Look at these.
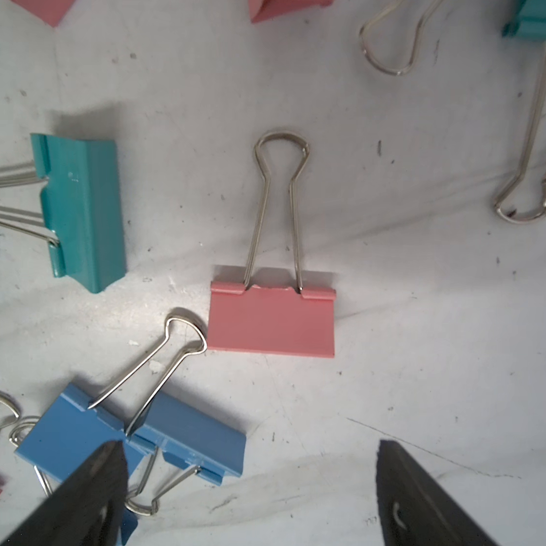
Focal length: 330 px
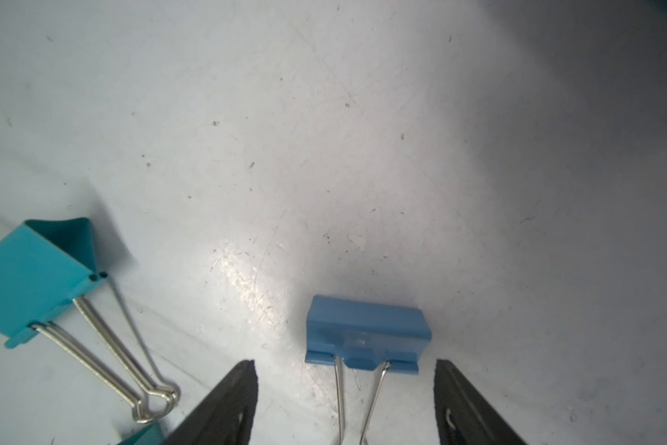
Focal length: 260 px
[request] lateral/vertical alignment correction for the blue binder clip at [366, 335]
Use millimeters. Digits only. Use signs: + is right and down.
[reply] (+8, -4)
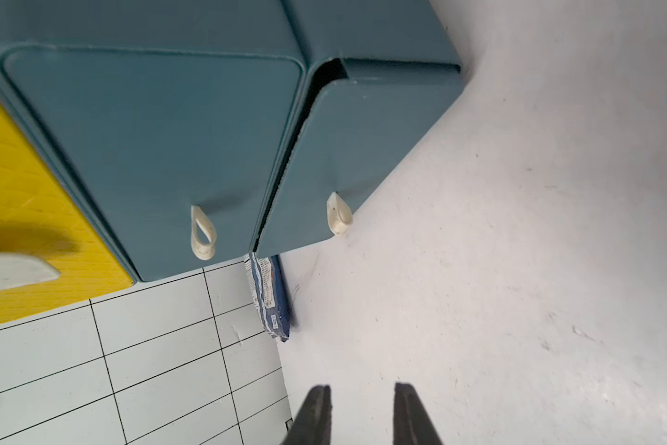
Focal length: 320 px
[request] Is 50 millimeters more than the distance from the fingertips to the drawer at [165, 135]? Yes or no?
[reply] No
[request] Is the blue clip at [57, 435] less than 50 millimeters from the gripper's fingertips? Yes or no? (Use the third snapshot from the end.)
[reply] No
